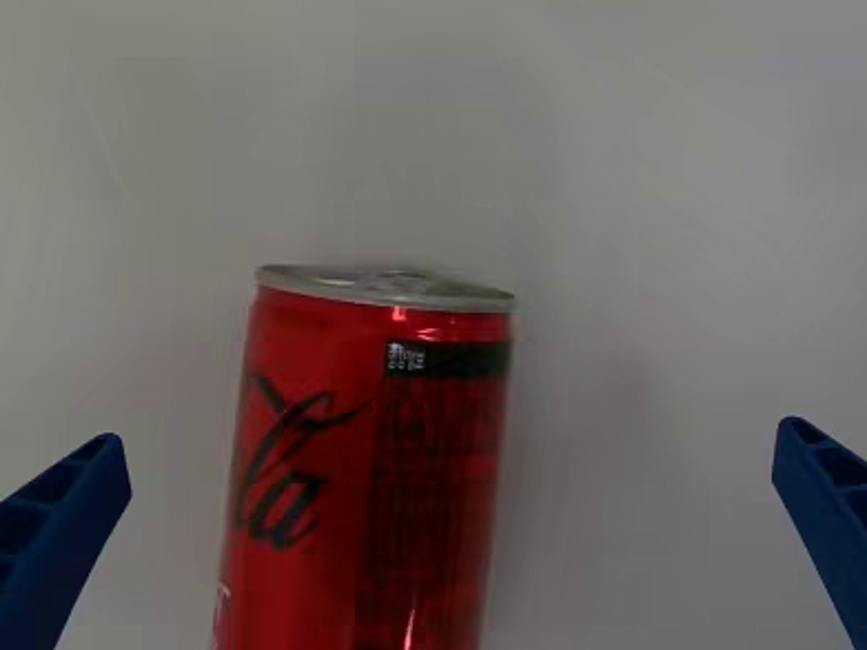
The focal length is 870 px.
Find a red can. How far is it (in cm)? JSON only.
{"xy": [358, 575], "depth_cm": 15.2}
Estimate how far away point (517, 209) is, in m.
0.198
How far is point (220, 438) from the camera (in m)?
0.202
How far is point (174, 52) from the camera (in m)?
0.206
